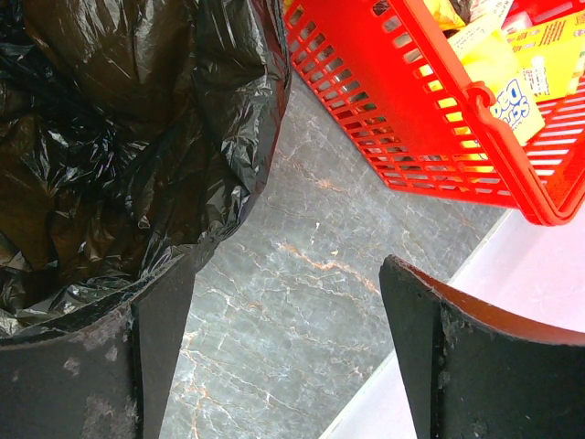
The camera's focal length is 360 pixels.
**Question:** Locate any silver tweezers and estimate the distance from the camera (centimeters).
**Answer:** Not in view.

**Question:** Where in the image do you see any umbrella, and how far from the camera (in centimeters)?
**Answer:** Not in view.

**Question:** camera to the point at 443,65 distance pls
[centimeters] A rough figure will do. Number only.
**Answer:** 26

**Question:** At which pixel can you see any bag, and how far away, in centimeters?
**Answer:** 120,137, 33 cm

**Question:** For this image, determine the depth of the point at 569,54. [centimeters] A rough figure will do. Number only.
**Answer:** 39

